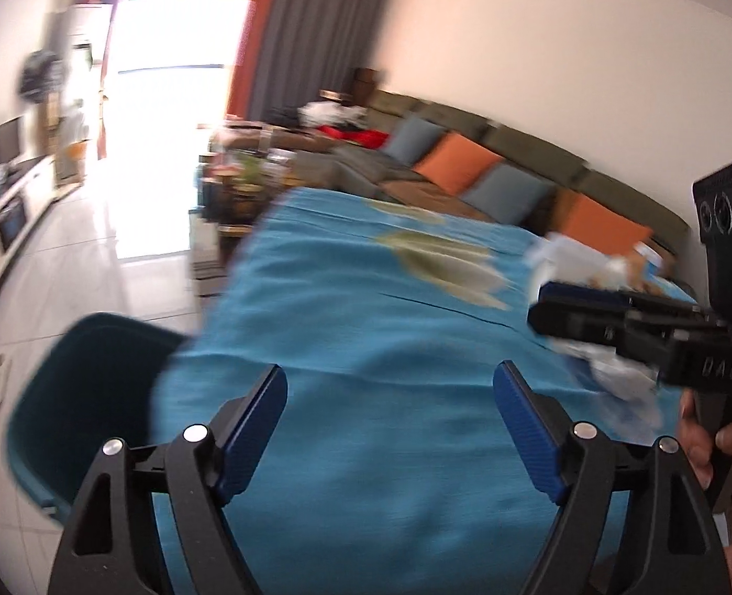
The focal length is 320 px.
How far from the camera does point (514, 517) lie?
0.126 meters

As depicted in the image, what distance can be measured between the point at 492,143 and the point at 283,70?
2387 mm

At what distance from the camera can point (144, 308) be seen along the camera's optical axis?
111.9 centimetres

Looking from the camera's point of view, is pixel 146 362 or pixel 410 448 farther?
pixel 146 362

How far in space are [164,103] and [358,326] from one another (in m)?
3.729

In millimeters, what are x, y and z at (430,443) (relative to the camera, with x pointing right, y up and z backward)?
(34, -81, -163)

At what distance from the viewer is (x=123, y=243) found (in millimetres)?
1411

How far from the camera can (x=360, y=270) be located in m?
0.290

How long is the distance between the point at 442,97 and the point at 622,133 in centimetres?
152.8

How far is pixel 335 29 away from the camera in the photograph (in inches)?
100.94

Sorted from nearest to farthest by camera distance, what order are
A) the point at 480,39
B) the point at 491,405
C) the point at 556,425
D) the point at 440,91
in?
the point at 556,425
the point at 491,405
the point at 480,39
the point at 440,91

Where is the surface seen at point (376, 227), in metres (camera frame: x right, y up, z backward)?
(0.012, 0.083, -0.373)

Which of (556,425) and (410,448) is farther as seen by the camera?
(410,448)

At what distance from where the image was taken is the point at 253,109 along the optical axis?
281.7cm

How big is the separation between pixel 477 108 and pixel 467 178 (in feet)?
2.528

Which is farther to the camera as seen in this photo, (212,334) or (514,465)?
(212,334)

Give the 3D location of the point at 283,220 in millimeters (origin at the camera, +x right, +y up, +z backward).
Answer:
(-91, 83, -335)

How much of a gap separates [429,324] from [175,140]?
3754 millimetres

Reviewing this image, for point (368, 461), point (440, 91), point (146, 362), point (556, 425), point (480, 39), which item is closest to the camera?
point (556, 425)

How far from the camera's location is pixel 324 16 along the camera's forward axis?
2.416m

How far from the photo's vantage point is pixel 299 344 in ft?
0.660

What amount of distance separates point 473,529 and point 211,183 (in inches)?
45.81

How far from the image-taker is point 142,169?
2.269 metres
